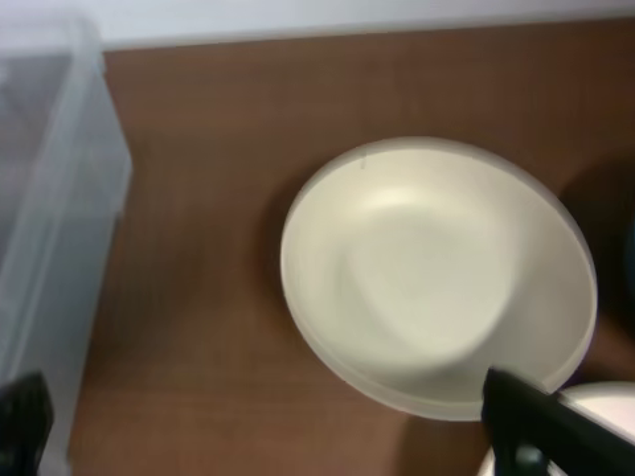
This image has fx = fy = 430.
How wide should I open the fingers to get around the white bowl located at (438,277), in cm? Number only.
20.1
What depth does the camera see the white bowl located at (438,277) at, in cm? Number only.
32.9
